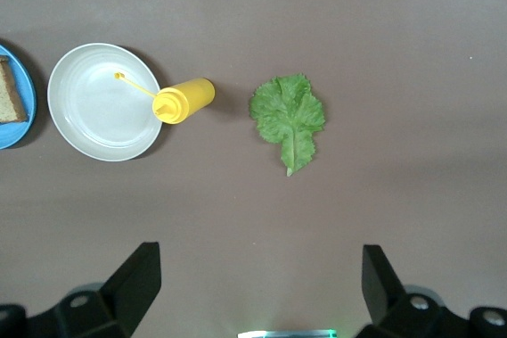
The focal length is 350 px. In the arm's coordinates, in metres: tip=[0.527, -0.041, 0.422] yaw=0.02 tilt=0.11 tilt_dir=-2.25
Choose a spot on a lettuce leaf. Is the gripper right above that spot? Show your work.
Lettuce leaf: at (288, 115)
Where the gripper would land: (295, 115)
Error right in the picture ≈ -0.011 m
Error up in the picture ≈ -0.001 m
Picture right, in the arm's axes = (cos(yaw), sin(yaw)) = (cos(0.02), sin(0.02)) = (1.000, 0.020)
Picture up, in the arm's axes = (-sin(yaw), cos(yaw)) = (-0.020, 1.000)
Move = error right * picture right + error up * picture up = -0.011 * (1.000, 0.020) + (-0.001) * (-0.020, 1.000) = (-0.011, -0.001) m
Goal = tip + move = (0.527, -0.041) + (-0.011, -0.001) = (0.516, -0.042) m
Distance to move = sqrt((-0.011)^2 + (-0.001)^2) = 0.011 m
Lined up (within 0.02 m)? 0.011 < 0.02, so yes
